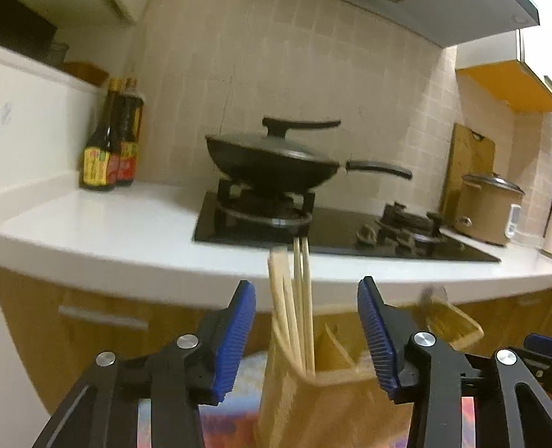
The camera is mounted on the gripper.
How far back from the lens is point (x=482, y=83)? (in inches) It's roughly 36.6 in from the lens.
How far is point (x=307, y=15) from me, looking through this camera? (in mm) 779 mm or so.
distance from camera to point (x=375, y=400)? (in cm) Approximately 16.4 cm.
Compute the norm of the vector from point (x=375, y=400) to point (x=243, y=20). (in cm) I'd say 99.6 cm.
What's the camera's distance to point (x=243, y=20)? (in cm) 75.0 cm, roughly.
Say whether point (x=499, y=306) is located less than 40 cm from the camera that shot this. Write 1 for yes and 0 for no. 0
